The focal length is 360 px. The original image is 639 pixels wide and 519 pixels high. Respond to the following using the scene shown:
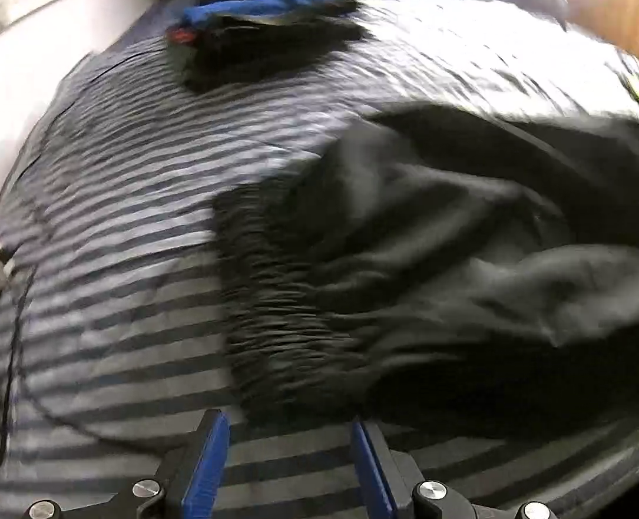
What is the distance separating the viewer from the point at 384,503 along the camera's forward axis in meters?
0.067

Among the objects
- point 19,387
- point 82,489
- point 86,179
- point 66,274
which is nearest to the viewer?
point 82,489

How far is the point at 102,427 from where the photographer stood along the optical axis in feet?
0.556

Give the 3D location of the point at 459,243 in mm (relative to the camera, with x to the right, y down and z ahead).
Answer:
(78, -11, 192)

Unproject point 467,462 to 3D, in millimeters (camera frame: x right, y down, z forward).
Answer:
(76, 95, 148)

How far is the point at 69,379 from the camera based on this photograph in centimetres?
18.9

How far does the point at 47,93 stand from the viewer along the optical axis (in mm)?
484

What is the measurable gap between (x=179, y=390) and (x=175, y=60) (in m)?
0.448

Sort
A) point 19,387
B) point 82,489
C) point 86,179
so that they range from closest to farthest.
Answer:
point 82,489 → point 19,387 → point 86,179

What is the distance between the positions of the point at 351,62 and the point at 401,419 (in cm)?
41.1

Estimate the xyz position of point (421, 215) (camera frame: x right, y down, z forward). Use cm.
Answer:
(5.8, -2.6, 20.0)

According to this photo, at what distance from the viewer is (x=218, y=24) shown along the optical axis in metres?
0.345

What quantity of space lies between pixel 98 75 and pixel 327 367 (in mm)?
683

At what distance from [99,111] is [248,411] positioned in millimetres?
473

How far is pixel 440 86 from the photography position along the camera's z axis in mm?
368

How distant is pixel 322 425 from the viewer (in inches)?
6.52

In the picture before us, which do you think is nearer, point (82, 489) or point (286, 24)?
point (82, 489)

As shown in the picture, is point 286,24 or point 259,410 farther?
point 286,24

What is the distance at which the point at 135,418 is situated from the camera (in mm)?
173

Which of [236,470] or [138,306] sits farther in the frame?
[138,306]

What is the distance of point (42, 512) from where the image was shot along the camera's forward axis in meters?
0.048

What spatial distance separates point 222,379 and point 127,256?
12.9cm

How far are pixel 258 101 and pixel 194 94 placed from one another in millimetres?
94
